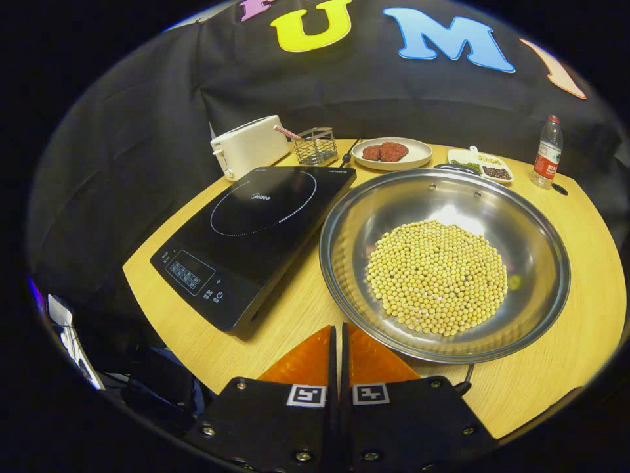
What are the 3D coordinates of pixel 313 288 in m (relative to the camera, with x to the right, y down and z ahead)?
(-0.003, 0.074, 0.257)

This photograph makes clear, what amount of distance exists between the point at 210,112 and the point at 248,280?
3.499 ft

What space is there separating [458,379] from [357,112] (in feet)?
2.577

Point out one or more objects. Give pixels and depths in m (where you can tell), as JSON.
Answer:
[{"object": "small dish", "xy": [483, 160], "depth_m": 0.388}, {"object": "plate", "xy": [392, 153], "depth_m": 0.475}, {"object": "pot", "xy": [522, 230]}, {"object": "table", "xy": [585, 342]}, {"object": "bottle", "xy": [546, 152]}, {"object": "cooktop", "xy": [255, 230], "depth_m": 0.284}]

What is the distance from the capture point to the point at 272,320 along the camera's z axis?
233 millimetres

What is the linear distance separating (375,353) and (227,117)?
1.093 metres

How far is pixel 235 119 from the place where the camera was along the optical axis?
2.620ft

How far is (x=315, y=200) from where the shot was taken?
316 mm

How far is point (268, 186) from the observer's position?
38.5cm

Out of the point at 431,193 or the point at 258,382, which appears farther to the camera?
the point at 431,193

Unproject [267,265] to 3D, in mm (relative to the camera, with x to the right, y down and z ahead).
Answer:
(-54, 36, 232)

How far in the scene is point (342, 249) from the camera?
0.234 metres

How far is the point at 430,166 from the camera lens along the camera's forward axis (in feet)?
1.427

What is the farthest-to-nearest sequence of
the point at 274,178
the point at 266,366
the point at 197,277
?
the point at 274,178
the point at 197,277
the point at 266,366

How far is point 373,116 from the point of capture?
22.54 inches

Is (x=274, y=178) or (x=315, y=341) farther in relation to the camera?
(x=274, y=178)

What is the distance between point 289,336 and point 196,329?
14.2 centimetres

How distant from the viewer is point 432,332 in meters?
0.163
